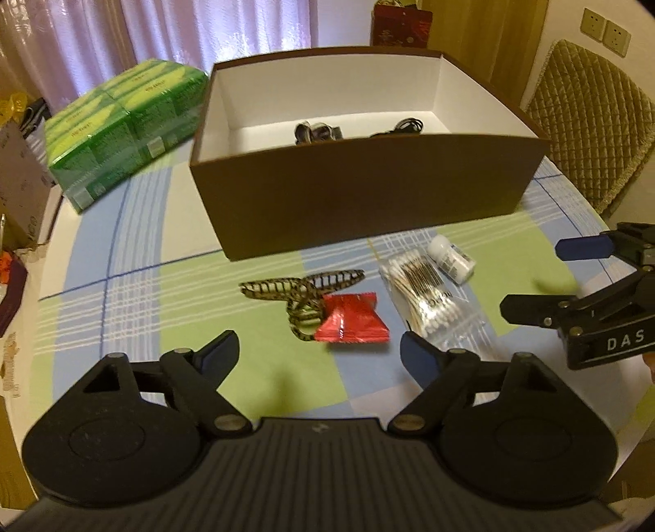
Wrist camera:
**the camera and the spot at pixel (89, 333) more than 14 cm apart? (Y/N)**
Y

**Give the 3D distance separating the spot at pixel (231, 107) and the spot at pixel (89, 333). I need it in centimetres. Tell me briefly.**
Somewhere around 34.2 cm.

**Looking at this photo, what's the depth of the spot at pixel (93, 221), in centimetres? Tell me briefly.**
Close to 31.9 cm.

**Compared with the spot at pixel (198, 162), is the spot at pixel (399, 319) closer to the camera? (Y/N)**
N

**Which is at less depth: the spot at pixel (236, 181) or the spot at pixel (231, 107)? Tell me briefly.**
The spot at pixel (236, 181) is nearer.

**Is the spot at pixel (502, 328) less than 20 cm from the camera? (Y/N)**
N

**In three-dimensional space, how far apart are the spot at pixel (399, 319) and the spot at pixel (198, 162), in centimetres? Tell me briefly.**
Somewhere around 20.2 cm.

